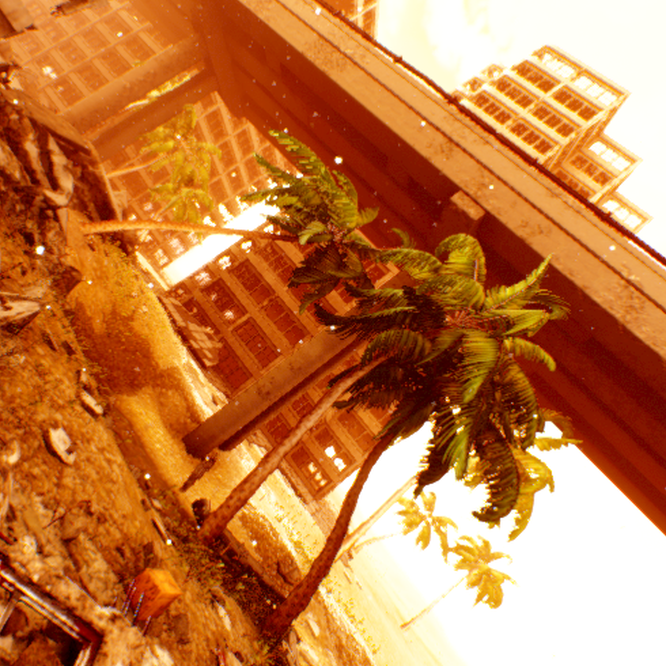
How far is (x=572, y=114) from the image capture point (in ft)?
143

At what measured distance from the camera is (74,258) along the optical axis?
1479 cm

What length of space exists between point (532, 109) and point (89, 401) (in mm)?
49896

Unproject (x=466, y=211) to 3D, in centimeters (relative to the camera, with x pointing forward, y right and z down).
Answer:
(2065, 611, -568)

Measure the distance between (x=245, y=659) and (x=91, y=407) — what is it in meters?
4.92

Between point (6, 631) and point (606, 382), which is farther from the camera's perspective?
point (606, 382)

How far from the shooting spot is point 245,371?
3610cm

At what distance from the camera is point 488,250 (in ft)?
77.6

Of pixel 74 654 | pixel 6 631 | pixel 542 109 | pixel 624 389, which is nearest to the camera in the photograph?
pixel 6 631

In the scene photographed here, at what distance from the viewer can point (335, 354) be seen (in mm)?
23311

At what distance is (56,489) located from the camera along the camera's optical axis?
4977 millimetres

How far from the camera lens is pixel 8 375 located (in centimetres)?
527

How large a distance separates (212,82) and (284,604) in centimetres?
3577

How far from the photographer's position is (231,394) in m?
35.3

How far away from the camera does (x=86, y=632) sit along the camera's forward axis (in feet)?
10.2

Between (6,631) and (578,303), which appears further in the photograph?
(578,303)

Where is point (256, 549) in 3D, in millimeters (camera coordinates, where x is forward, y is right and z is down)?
(18927, -3412, 9373)

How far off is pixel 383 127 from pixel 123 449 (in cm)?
1939

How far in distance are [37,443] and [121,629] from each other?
2819 millimetres

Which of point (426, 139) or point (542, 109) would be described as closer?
point (426, 139)

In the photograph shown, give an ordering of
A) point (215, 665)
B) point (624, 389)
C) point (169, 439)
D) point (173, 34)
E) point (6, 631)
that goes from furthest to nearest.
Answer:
1. point (173, 34)
2. point (624, 389)
3. point (169, 439)
4. point (215, 665)
5. point (6, 631)

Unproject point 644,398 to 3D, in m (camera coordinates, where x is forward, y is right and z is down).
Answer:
(21.10, 13.96, 2.94)

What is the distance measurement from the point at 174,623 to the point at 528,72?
56.9 metres
